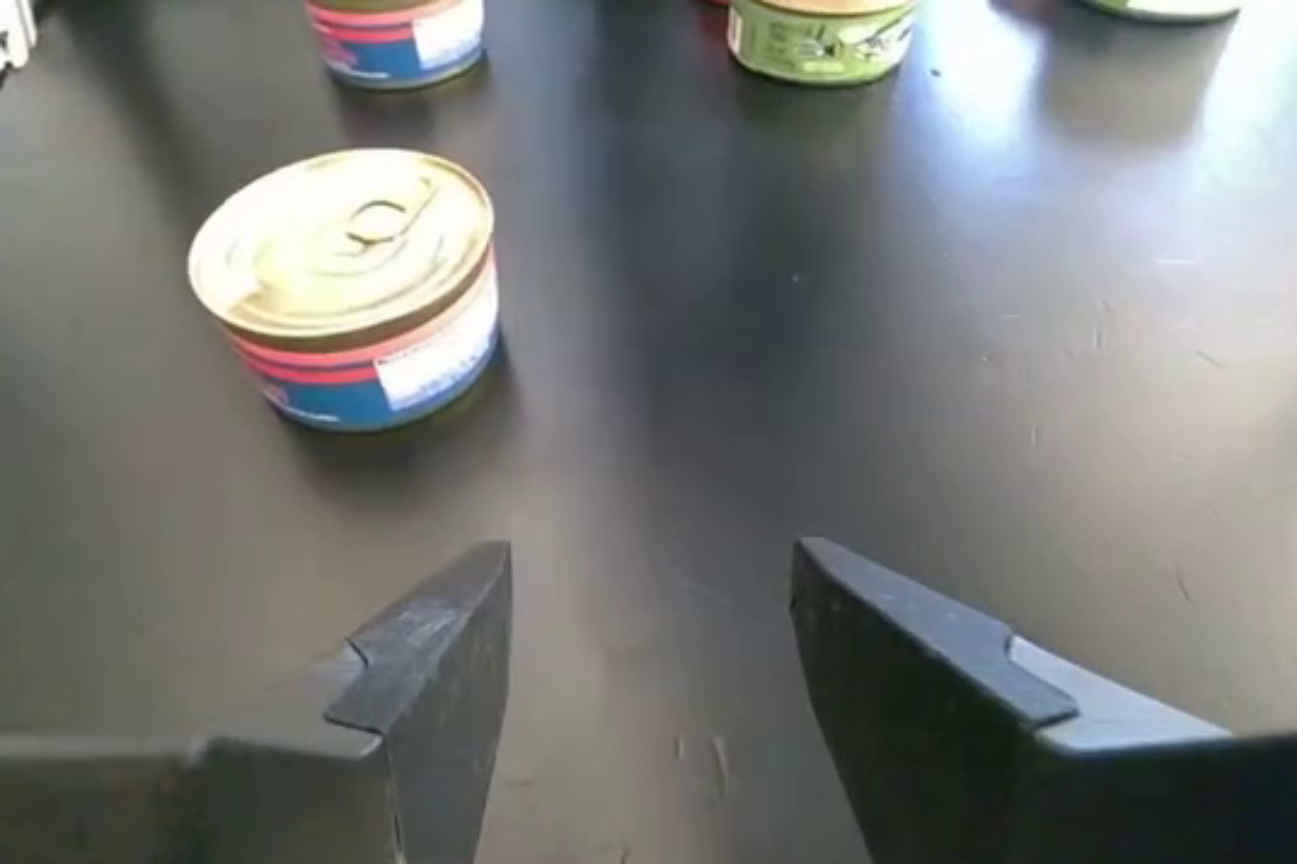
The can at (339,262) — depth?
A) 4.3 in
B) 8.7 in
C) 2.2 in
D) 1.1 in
B) 8.7 in
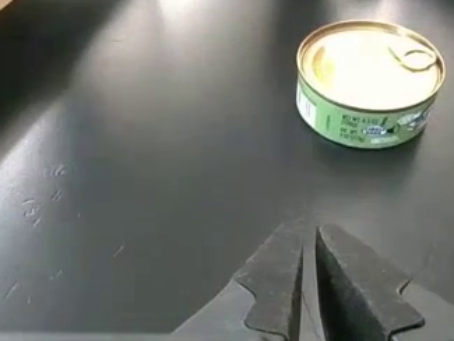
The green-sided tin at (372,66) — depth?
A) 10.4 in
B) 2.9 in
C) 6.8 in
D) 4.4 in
A) 10.4 in
